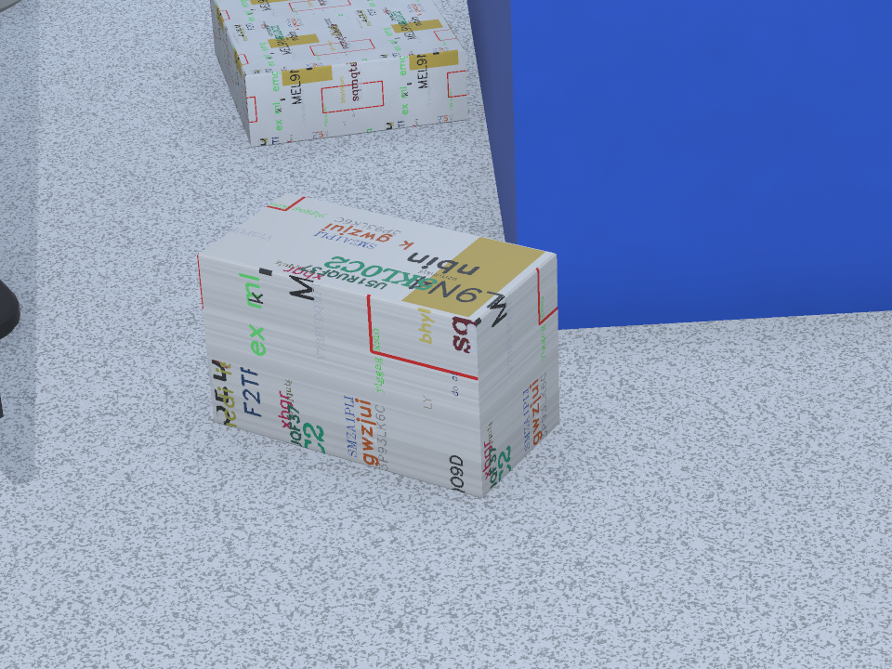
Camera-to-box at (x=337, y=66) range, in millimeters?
1160
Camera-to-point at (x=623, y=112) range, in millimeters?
945
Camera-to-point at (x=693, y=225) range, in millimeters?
971
